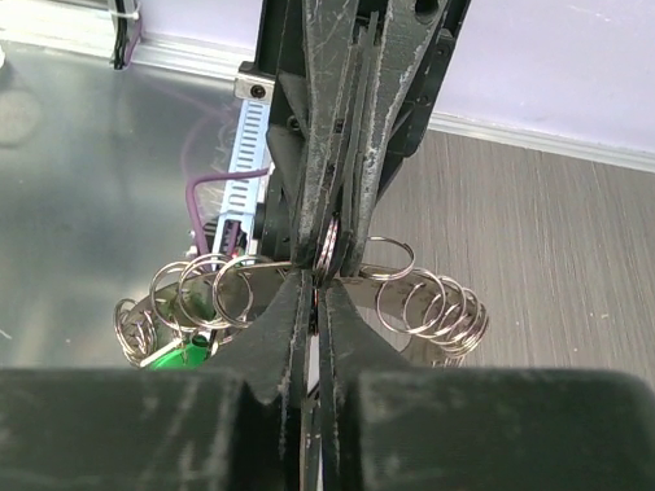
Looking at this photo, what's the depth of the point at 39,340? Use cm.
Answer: Approximately 49 centimeters.
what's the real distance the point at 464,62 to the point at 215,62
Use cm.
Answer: My estimate is 34 centimeters.
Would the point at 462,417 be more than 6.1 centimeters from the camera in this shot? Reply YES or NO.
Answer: NO
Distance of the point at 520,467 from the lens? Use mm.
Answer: 31 millimeters.
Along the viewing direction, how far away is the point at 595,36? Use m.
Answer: That's 0.64 meters.
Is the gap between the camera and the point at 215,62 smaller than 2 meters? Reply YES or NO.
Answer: YES
